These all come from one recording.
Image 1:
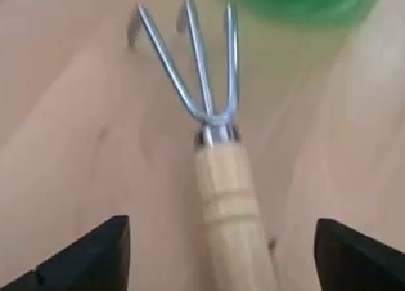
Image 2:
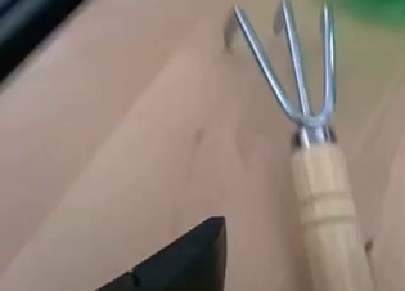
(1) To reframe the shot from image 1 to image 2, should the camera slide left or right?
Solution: left
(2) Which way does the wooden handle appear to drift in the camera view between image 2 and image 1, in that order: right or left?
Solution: left
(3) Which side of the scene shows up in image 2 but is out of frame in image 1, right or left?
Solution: left
